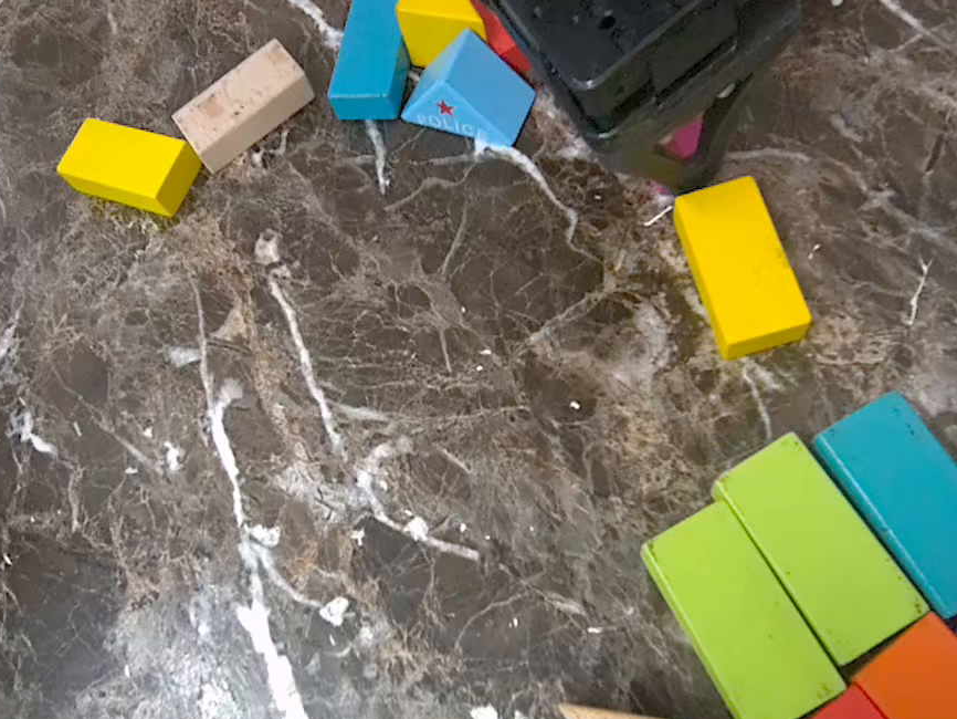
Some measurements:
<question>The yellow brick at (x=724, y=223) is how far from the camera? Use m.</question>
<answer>Approximately 0.267 m.</answer>
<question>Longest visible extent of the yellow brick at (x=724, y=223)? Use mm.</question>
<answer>Approximately 61 mm.</answer>
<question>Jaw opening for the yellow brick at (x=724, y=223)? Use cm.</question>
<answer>Approximately 3.1 cm.</answer>
